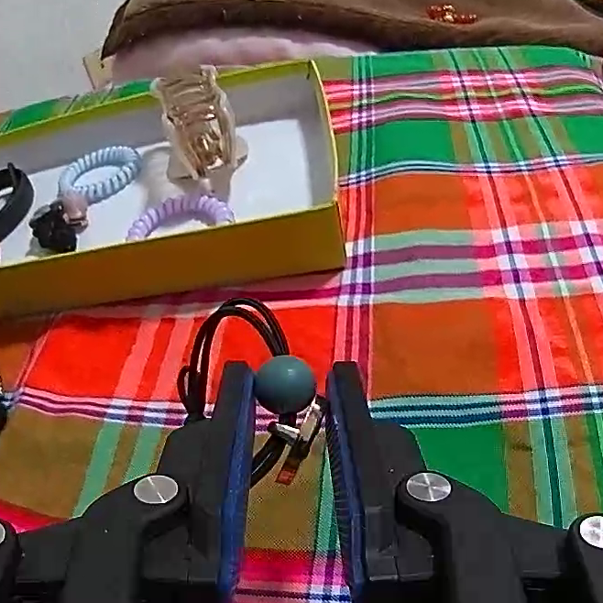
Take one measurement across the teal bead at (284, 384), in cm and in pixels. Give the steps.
Actual size ≈ 1.3 cm
Edges: (264, 364), (306, 406)
Size in the image = √((306 - 264)² + (406 - 364)²) = 59 px
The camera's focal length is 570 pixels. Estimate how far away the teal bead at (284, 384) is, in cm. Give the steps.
Depth = focal length × actual size / size in the image = 570 × 1.3 / 59 = 12.6 cm
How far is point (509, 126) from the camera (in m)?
0.29
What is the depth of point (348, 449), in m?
0.09
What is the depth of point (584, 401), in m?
0.16
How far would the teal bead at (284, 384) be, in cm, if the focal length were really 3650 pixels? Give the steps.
Depth = focal length × actual size / size in the image = 3650 × 1.3 / 59 = 80.4 cm
